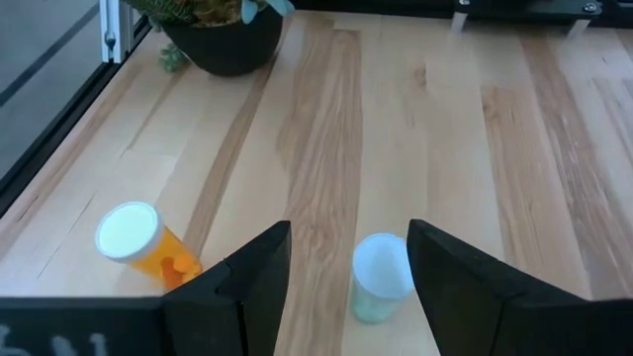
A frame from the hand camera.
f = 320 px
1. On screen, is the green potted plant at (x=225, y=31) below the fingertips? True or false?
False.
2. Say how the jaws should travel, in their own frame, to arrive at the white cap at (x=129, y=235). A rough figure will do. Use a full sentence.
The white cap at (x=129, y=235) is 9 cm left, 1 cm down and 2 cm forward.
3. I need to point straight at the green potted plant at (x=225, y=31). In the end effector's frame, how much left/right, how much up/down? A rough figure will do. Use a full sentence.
It's 8 cm left and 8 cm up in the gripper's frame.
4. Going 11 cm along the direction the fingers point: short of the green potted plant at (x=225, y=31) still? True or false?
True.
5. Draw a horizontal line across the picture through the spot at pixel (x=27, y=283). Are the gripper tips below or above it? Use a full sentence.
In the picture, the gripper tips are above the spot at pixel (x=27, y=283).
